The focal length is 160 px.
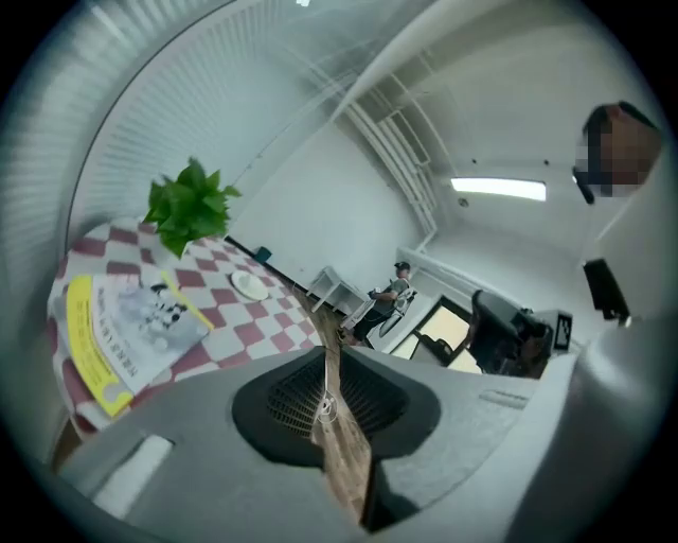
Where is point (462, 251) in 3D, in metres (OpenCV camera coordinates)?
(2.507, -0.370, 2.732)

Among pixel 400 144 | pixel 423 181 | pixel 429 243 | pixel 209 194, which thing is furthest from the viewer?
pixel 429 243

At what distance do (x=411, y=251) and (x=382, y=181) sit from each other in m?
1.529

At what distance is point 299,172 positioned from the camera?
7.282 ft

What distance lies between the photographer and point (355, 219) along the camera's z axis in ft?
9.514

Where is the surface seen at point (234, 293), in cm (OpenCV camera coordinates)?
(-33.8, 7.6, 47.0)

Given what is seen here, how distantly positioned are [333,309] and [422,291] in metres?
1.972

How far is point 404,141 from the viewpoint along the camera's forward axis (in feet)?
6.203

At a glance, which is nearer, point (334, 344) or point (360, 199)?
point (334, 344)

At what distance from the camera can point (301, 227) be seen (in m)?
2.584

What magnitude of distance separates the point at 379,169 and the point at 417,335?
3300mm

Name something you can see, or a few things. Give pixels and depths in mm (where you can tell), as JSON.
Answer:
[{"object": "plate", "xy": [250, 284], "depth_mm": 574}, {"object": "person", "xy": [397, 292]}]

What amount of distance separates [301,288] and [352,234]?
142.4cm

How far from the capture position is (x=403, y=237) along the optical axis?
3.486m

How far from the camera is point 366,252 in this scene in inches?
128.98

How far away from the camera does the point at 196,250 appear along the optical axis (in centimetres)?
45.7

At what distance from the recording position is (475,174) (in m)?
1.870

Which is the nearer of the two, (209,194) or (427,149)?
(209,194)
